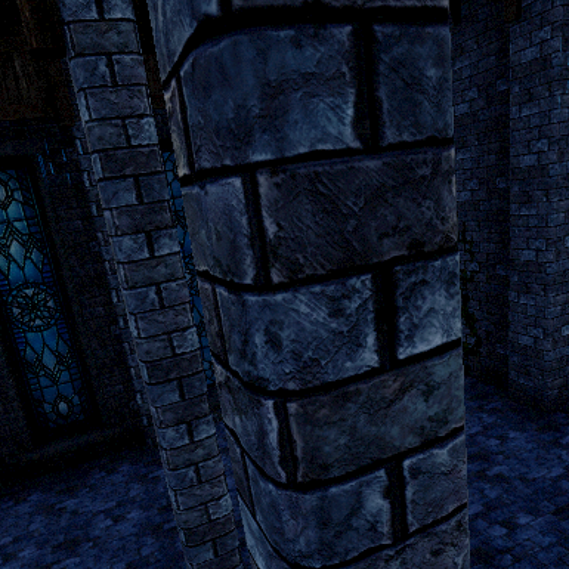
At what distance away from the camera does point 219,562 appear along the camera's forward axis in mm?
4229

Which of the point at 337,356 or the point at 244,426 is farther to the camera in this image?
the point at 244,426

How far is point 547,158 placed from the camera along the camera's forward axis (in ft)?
24.6

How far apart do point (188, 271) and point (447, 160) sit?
8.44 metres

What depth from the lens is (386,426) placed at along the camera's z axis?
95cm

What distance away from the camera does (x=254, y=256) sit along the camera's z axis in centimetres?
84

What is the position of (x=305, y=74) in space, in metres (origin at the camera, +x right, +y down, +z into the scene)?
(0.03, -0.33, 0.80)

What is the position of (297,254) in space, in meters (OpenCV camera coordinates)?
(0.02, -0.05, 0.83)

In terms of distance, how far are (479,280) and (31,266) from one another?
27.1ft

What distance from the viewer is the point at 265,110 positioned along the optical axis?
788 millimetres

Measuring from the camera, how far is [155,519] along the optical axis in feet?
21.6

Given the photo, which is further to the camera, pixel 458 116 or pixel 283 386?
pixel 458 116

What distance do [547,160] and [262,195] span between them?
7.95 metres

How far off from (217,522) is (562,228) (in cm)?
678

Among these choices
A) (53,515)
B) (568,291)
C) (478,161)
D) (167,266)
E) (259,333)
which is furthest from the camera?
(478,161)

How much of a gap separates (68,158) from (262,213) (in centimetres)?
808

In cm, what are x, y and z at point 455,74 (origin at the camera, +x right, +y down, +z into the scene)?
(311, -376, 922)

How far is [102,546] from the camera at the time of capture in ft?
20.1

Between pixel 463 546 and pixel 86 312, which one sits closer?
pixel 463 546

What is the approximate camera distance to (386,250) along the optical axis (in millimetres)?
899

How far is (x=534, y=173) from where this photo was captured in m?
7.72

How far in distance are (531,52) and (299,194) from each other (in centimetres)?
822

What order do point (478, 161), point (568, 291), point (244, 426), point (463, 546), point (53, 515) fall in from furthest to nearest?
point (478, 161) > point (568, 291) > point (53, 515) > point (463, 546) > point (244, 426)
